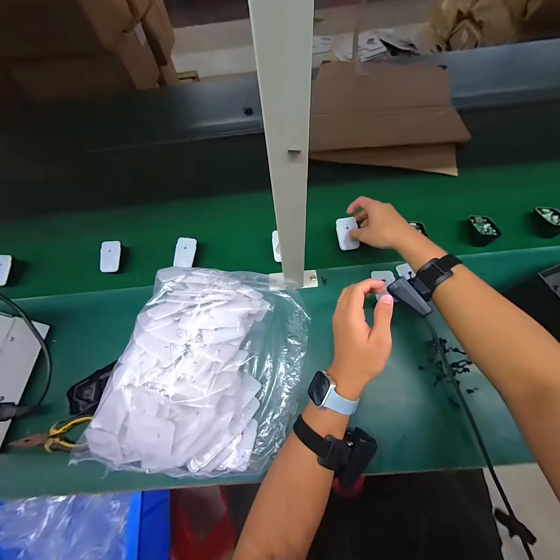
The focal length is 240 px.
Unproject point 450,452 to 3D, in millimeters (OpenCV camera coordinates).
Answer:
(247, 250, 346)

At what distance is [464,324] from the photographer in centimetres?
31.9

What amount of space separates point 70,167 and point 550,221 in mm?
1723

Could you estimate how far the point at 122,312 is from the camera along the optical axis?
0.61 metres

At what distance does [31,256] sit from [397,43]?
240.0 centimetres

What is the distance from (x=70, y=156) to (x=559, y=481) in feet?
5.63

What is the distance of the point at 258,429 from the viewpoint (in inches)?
14.93

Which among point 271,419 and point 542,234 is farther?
point 542,234

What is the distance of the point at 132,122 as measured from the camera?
1227 mm

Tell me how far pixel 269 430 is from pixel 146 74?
1641 millimetres

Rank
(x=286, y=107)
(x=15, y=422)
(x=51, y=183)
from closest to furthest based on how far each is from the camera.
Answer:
(x=286, y=107), (x=15, y=422), (x=51, y=183)

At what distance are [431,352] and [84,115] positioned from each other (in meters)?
1.63

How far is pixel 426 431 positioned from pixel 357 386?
0.528ft

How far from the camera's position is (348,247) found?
0.50 meters

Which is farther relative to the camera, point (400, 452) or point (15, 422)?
point (15, 422)

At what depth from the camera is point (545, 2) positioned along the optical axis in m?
1.26

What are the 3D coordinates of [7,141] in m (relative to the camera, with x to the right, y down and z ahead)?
(-1.051, -0.534, 0.918)

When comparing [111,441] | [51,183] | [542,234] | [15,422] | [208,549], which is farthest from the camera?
[51,183]

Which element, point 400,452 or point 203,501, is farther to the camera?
point 203,501

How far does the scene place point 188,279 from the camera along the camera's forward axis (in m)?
0.43

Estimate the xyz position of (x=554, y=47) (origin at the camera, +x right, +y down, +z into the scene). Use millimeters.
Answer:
(1272, -1078, 1102)

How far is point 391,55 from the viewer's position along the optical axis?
5.522 feet

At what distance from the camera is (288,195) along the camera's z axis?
0.27 metres
